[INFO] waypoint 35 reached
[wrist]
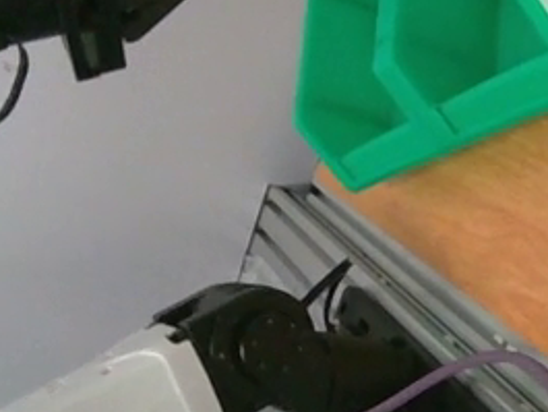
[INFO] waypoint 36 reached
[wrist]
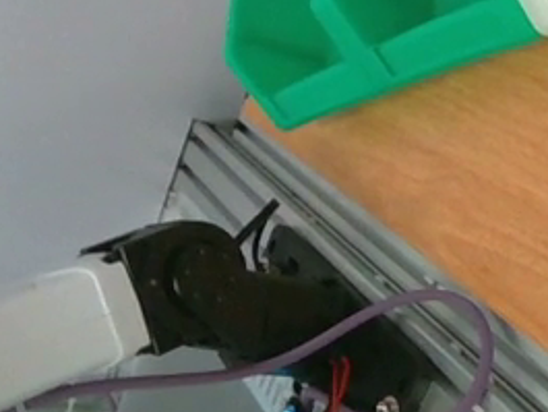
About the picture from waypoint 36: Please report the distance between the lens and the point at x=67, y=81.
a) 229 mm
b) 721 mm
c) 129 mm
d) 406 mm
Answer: b
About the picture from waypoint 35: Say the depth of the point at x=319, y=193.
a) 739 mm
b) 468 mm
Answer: a
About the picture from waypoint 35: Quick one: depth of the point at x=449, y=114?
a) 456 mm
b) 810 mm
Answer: a
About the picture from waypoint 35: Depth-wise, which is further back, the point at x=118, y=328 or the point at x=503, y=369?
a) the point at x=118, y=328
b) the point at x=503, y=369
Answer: a
